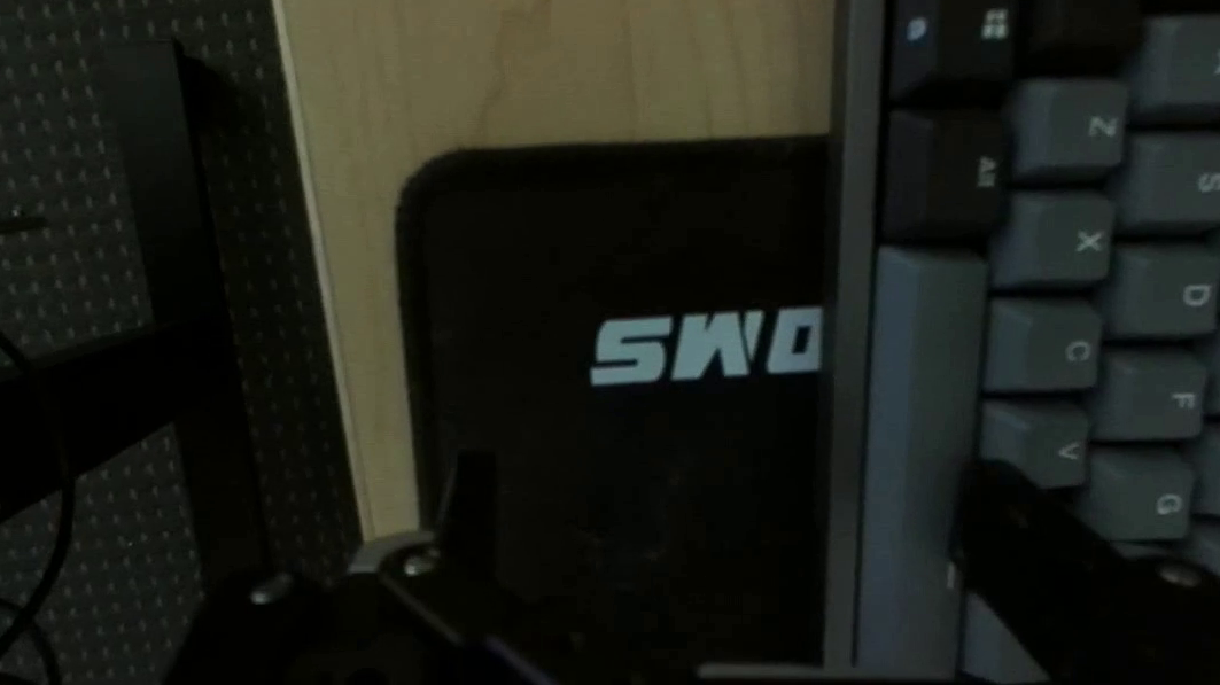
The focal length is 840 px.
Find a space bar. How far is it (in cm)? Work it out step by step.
Position in the image: (915, 429)
Edge pixels: (866, 458), (961, 464)
Span in the image = sqrt((961 - 866)**2 + (464 - 458)**2) = 95 px
Physical span ~ 1.7 cm
Distance = focal length * physical span / span in the image = 840 * 1.7 / 95 = 15.0 cm
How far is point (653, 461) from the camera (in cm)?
18.0
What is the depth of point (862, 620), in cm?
16.5
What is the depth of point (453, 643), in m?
0.10
